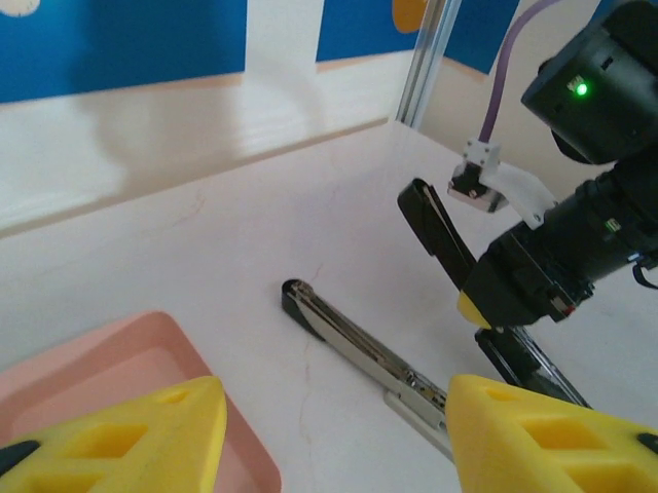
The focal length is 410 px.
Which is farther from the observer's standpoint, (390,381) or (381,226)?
(381,226)

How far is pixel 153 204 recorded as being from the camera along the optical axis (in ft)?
1.60

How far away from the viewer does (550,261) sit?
0.26 metres

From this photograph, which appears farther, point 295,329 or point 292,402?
point 295,329

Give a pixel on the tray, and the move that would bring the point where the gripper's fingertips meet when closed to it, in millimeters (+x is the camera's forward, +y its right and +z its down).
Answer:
[121,362], offset (234, -171, 60)

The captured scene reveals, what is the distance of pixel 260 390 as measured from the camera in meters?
0.33

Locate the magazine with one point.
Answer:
[360, 344]

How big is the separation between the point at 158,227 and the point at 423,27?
1.924 ft

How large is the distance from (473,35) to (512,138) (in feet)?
0.63

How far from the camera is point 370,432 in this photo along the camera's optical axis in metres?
0.32

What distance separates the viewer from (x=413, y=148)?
727mm

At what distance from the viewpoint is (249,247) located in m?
0.46

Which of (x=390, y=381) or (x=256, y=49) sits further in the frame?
(x=256, y=49)

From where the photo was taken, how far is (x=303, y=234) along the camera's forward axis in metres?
0.49

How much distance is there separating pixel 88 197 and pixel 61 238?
0.07 meters

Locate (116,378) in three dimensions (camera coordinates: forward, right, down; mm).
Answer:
(319, -169, 106)

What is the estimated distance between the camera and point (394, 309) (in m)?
0.43

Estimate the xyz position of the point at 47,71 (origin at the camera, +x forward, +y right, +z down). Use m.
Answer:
(0.374, -0.263, -0.163)

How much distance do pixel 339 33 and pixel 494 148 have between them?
41.7 cm
